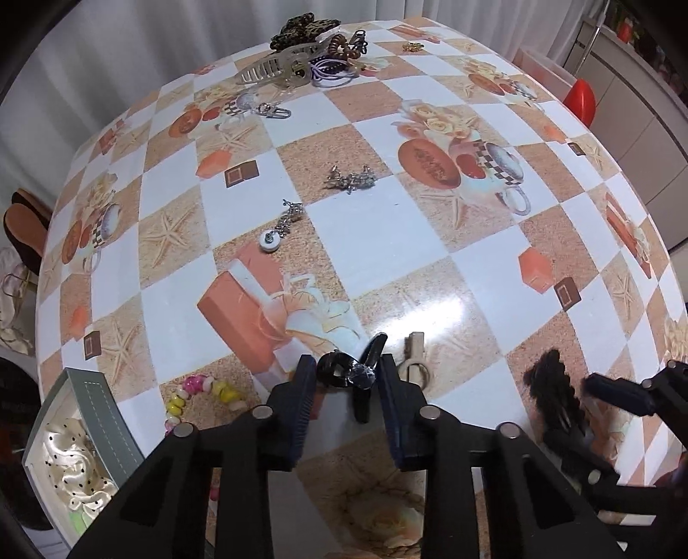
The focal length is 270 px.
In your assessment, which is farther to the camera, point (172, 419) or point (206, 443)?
point (172, 419)

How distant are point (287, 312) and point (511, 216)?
0.16 metres

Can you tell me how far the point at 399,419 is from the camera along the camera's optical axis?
78 millimetres

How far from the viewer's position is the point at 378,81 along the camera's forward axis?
0.680 ft

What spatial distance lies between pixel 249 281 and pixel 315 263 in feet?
0.13

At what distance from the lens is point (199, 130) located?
19.2cm

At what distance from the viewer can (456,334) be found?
132 mm

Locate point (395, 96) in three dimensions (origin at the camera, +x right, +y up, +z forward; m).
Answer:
(0.046, 0.185, 0.197)

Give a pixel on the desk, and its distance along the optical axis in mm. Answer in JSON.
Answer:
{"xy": [387, 241], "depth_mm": 149}

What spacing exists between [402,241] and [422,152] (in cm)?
8.1

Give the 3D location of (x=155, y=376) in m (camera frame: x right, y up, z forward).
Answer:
(-0.118, -0.051, 0.126)

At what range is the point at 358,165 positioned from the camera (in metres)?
0.17

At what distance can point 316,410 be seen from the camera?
0.402 feet

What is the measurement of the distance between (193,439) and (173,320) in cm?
10.0

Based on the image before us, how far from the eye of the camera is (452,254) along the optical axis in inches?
5.74

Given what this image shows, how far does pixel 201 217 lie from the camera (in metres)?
0.16

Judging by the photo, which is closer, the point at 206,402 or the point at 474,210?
the point at 206,402

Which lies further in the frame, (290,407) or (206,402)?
(206,402)
